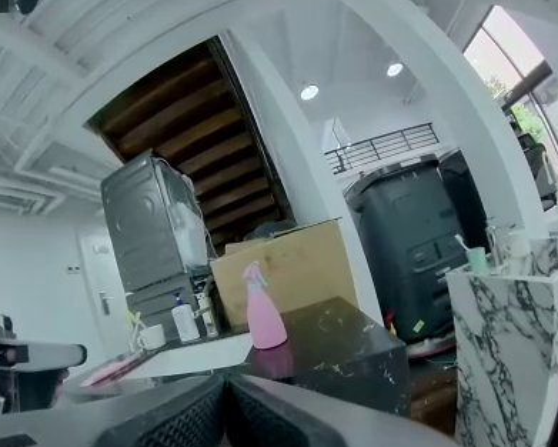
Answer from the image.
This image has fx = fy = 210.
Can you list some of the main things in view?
Spray bottle, cardboard box, large bin, metal railing, ceiling lights
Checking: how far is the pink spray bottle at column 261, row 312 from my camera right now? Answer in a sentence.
The camera is separated from the pink spray bottle at column 261, row 312 by 18.1 inches.
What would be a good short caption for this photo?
Cleaning supplies on a dark countertop
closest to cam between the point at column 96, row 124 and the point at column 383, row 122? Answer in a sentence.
Comparing the point at column 96, row 124 with the point at column 383, row 122, the nearer to the camera is the point at column 96, row 124.
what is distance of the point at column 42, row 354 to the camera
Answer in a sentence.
The camera is separated from the point at column 42, row 354 by 4.1 inches.
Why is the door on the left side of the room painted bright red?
The door on the left isn't red; it's white.
